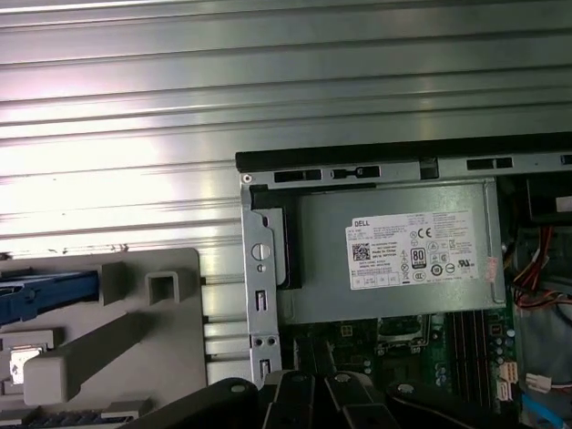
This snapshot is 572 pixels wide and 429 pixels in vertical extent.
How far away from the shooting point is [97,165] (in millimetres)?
377

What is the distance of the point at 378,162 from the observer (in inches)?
8.16

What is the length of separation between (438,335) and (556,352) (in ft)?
0.43

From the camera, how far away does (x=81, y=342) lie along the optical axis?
261 mm

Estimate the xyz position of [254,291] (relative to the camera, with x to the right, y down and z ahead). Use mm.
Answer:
(-17, 43, 199)

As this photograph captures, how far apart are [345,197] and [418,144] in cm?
5.1

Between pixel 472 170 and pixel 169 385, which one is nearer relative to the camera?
pixel 472 170

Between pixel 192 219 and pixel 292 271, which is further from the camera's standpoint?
pixel 192 219

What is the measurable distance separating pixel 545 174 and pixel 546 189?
0.01 metres

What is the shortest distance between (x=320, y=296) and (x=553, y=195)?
0.517 feet

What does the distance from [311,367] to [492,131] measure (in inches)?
14.15

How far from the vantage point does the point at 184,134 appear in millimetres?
379

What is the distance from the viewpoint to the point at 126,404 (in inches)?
13.80

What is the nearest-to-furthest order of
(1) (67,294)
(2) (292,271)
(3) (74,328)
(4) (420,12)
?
1. (2) (292,271)
2. (1) (67,294)
3. (3) (74,328)
4. (4) (420,12)

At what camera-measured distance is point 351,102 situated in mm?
382

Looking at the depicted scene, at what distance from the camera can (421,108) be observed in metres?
0.38

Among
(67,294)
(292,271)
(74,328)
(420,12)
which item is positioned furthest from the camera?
(420,12)

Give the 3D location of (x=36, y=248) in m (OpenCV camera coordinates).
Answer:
(-0.261, 0.035, 0.373)

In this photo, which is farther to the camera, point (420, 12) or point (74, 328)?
point (420, 12)

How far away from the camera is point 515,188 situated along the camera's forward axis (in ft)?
0.76

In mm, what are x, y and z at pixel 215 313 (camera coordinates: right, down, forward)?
(-73, 102, 370)

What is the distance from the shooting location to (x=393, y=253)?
0.21 meters

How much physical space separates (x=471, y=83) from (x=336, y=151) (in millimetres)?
266
